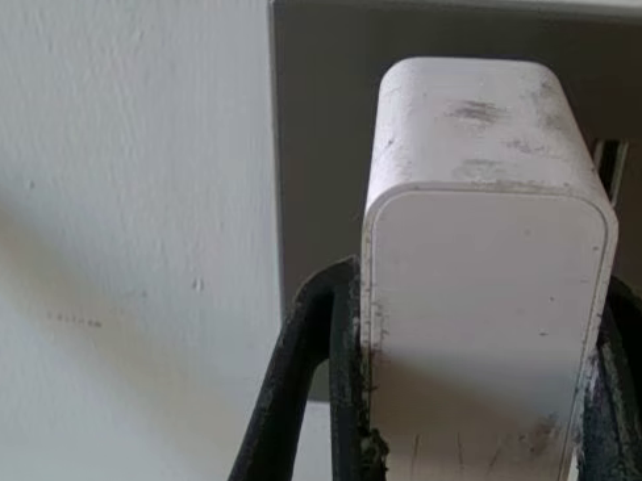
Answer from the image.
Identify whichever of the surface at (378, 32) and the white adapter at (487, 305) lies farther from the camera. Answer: the surface at (378, 32)
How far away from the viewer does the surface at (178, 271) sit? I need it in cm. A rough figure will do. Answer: around 18 centimeters
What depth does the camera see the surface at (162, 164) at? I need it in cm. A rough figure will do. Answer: around 17 centimeters
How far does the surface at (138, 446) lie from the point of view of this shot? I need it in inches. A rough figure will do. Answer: around 8 inches
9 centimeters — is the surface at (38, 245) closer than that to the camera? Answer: no
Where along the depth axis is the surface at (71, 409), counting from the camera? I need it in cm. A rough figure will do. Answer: around 20 centimeters
